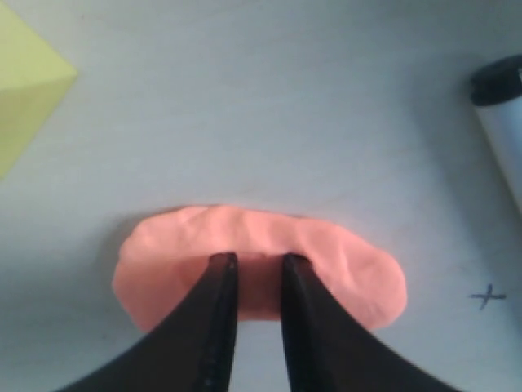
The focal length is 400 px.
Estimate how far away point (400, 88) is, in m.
0.105
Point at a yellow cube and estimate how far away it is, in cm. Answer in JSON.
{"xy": [37, 77], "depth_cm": 9.8}
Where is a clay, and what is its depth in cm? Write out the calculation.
Location: (164, 256)
Edge pixels: (258, 211), (260, 320)
Size in the image = √((260 - 258)² + (320 - 211)²) = 109 px
Physical size ≈ 3.4 cm
Depth = focal length · physical size / size in the image = 400 · 3.4 / 109 = 12.5 cm
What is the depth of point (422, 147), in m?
0.109
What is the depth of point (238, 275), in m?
0.119
